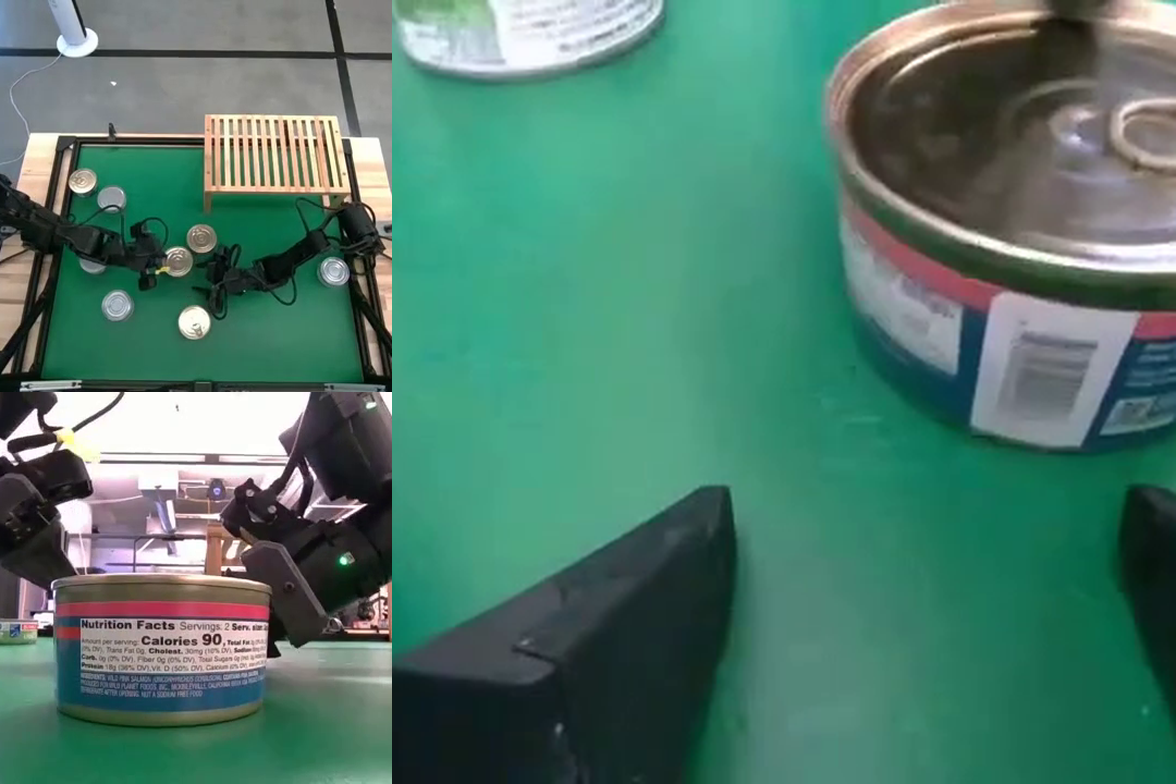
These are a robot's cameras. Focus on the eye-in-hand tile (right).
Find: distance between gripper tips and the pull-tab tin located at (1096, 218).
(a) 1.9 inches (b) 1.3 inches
a

